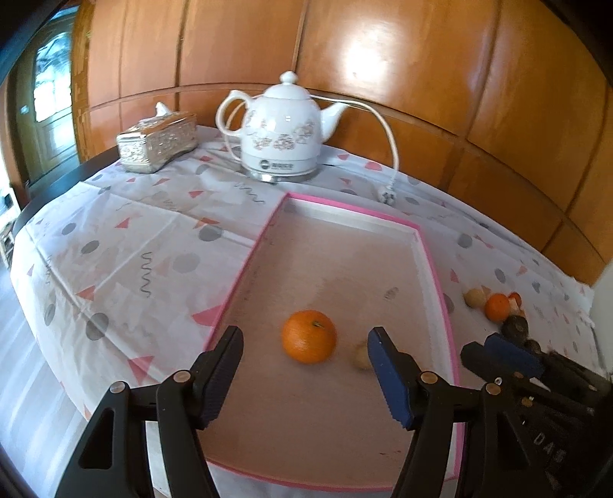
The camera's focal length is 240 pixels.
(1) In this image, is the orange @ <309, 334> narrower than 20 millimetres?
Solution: no
